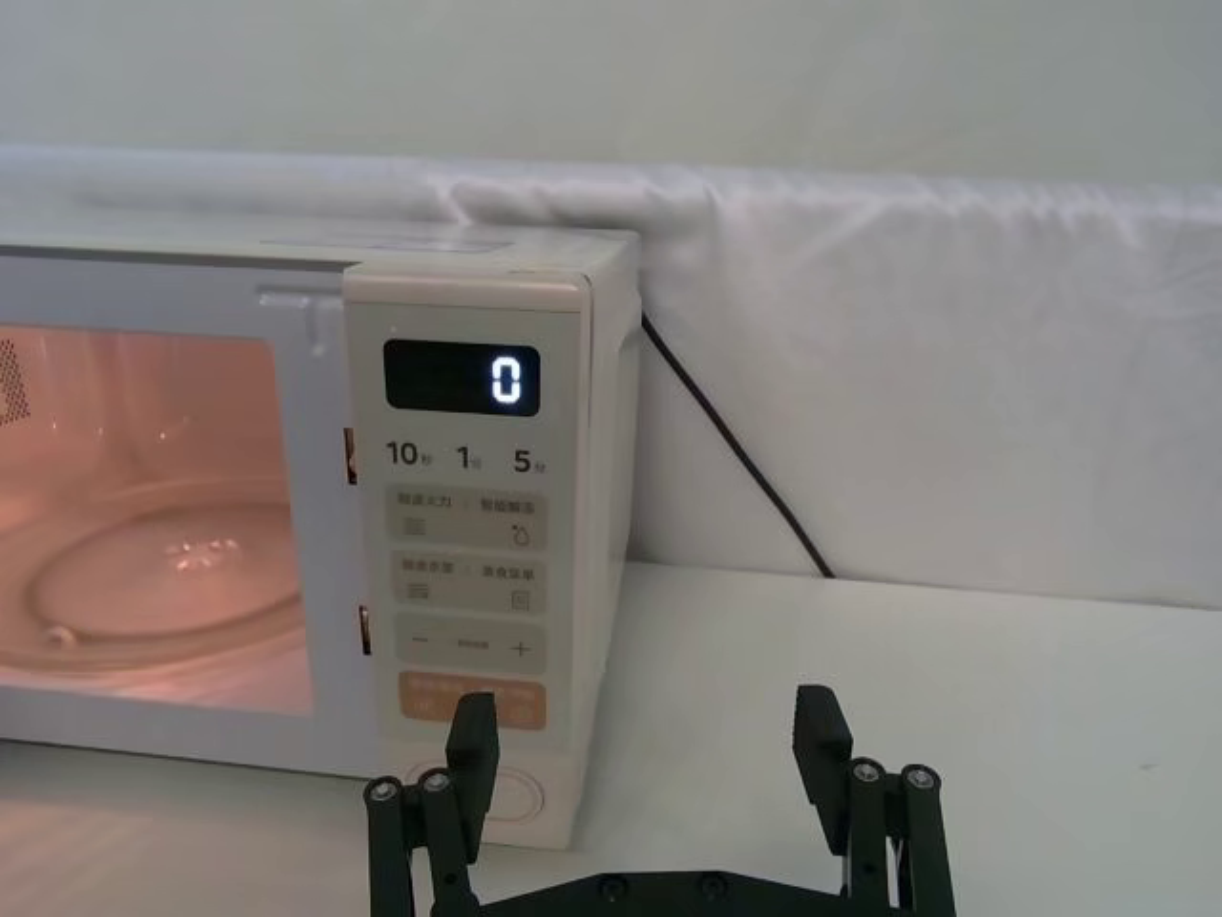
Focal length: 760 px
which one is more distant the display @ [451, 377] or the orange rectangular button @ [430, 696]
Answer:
The orange rectangular button is the more distant one.
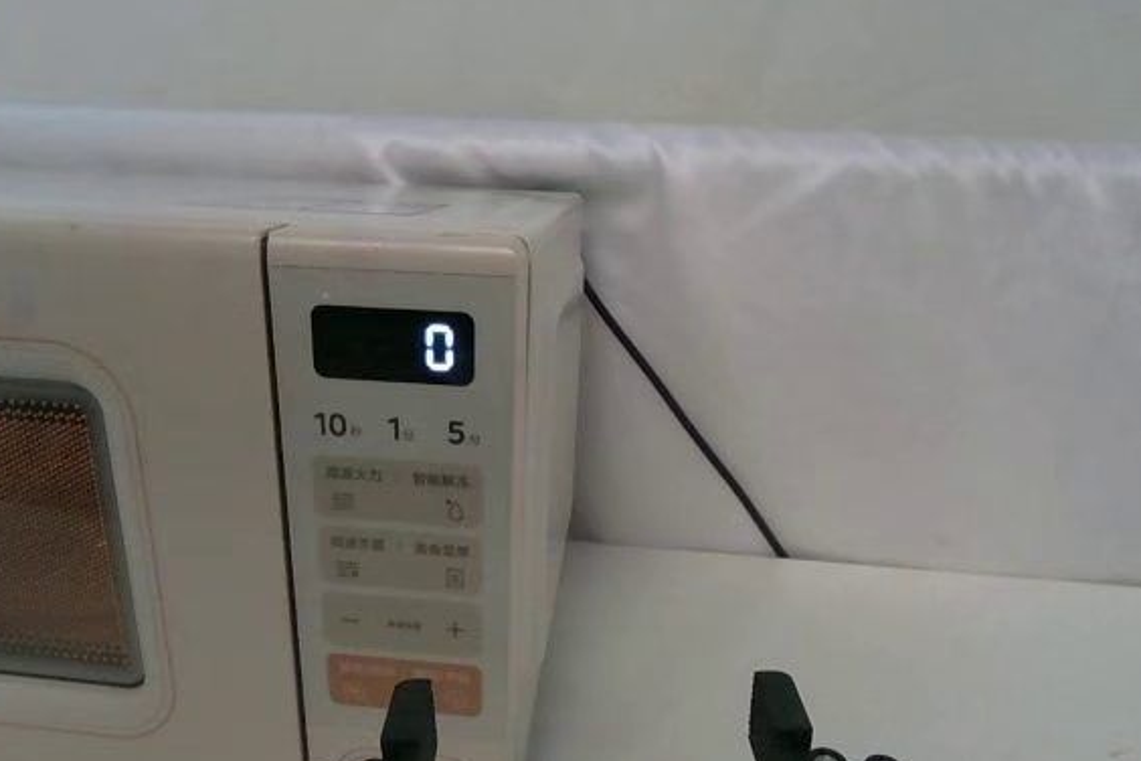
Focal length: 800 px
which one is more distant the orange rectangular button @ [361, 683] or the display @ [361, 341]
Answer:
The orange rectangular button is the more distant one.
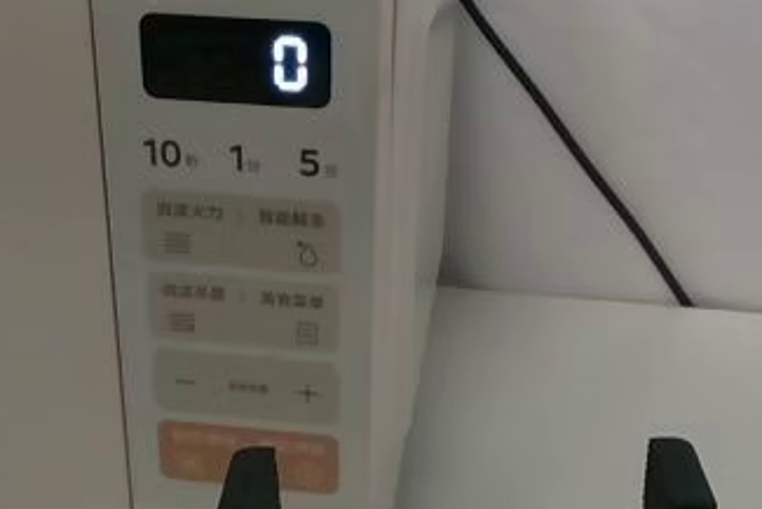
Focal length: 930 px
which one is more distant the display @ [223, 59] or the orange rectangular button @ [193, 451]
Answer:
The orange rectangular button is the more distant one.
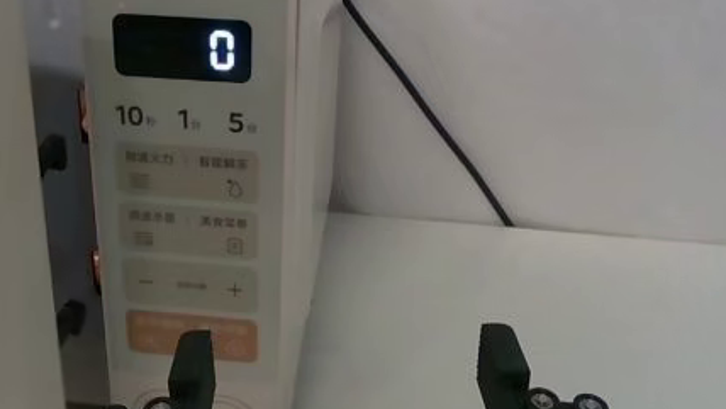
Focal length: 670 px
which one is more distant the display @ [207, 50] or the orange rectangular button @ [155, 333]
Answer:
The orange rectangular button is the more distant one.
